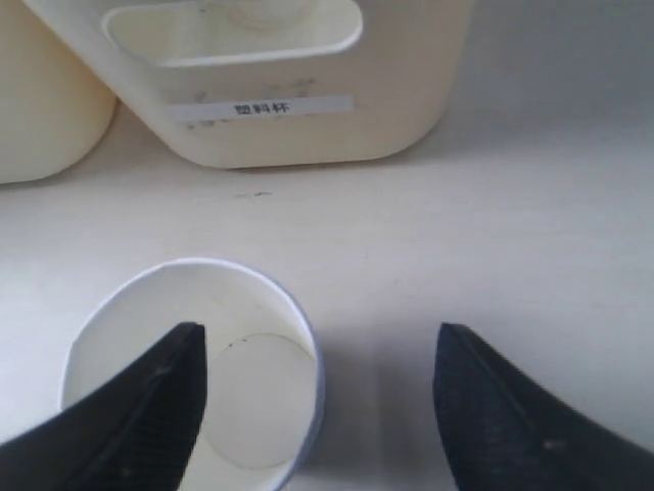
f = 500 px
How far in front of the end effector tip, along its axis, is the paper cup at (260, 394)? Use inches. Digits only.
3.0
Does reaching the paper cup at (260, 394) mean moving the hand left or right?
left
